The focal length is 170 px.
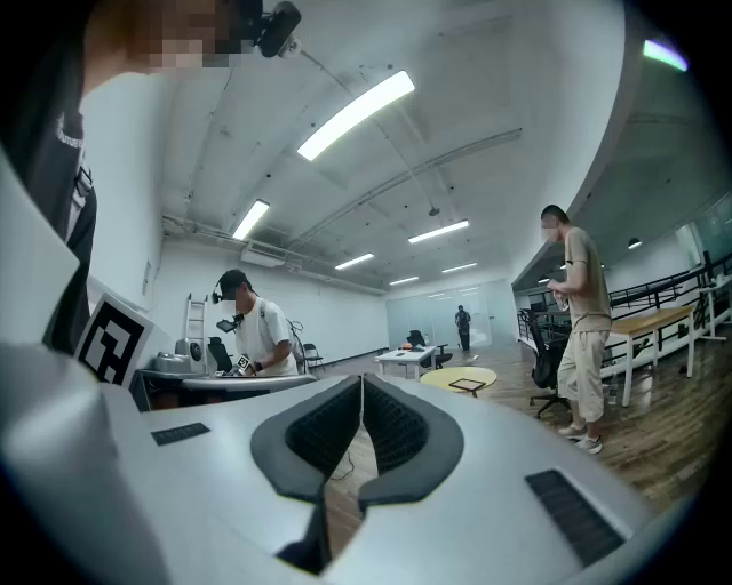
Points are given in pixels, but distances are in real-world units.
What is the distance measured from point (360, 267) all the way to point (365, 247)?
156.9cm

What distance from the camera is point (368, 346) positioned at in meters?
6.979

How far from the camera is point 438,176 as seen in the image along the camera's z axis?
2.615 m

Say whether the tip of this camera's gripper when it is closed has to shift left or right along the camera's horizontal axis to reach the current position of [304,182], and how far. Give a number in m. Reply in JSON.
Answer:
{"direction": "left", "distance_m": 0.952}

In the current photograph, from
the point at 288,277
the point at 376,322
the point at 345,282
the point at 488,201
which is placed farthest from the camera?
the point at 376,322

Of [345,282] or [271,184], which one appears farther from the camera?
[345,282]

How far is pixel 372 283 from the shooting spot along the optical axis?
7616 mm

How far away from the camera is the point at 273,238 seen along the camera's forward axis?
3.960m

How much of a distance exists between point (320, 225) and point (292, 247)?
4.245 ft

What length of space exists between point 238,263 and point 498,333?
8493 mm

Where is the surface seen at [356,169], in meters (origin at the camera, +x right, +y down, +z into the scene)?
(-0.114, -1.861, 2.350)

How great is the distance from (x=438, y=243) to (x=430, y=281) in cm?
192.1

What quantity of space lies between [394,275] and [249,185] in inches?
261.82

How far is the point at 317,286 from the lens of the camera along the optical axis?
5.661m

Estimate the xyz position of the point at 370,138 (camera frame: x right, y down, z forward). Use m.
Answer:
(0.083, -1.988, 1.839)

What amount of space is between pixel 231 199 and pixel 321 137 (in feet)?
7.269

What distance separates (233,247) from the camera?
11.877 ft

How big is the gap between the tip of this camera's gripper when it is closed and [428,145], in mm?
2950

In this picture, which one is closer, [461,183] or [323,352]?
[461,183]

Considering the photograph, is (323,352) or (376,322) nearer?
(323,352)

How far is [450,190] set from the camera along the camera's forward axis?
3.054 meters

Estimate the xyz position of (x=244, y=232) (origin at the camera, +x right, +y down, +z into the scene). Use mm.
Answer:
(-2070, -1005, 2575)

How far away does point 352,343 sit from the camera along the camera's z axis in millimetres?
6330

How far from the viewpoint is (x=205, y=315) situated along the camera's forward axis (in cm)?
284.3

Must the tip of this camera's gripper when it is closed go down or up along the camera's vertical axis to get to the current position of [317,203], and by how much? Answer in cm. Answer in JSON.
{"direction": "up", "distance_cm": 169.8}

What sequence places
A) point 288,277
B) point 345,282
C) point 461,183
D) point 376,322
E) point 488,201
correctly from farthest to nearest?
point 376,322
point 345,282
point 288,277
point 488,201
point 461,183

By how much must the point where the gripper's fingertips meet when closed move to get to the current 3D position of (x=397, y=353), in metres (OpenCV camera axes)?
(0.501, 0.876, 2.321)
